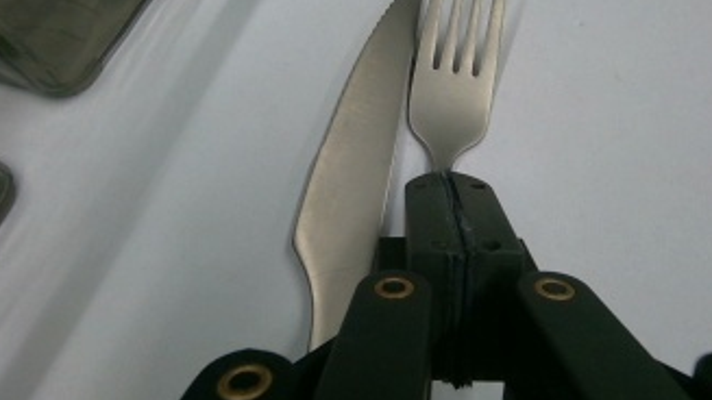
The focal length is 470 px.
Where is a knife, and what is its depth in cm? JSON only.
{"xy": [336, 231], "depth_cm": 11.7}
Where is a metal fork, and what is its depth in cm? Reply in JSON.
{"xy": [451, 79], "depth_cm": 13.8}
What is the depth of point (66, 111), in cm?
12.8
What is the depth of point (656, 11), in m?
0.154
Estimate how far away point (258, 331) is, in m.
0.107
